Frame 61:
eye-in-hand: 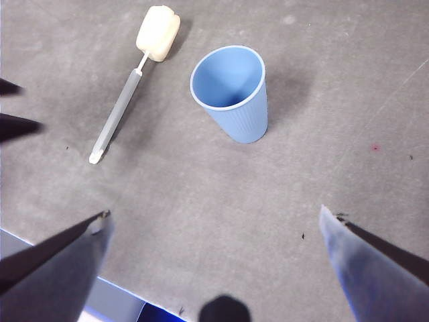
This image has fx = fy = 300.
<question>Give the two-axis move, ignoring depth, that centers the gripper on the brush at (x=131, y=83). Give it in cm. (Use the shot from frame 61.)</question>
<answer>14.0 cm left, 1.2 cm up</answer>
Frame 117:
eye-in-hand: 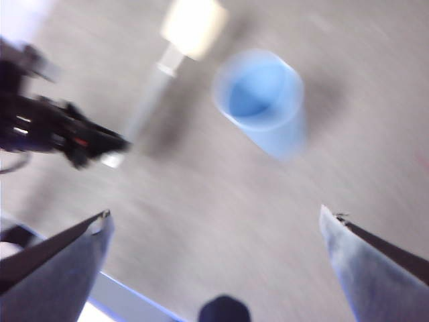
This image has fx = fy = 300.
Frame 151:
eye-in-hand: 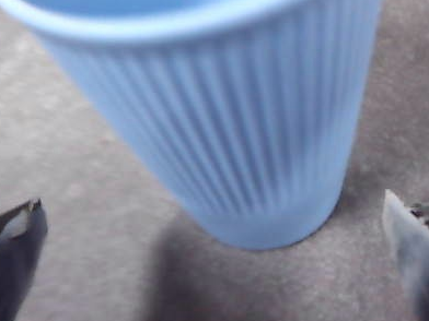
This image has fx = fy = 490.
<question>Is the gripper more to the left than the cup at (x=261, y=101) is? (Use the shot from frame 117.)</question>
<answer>Yep</answer>
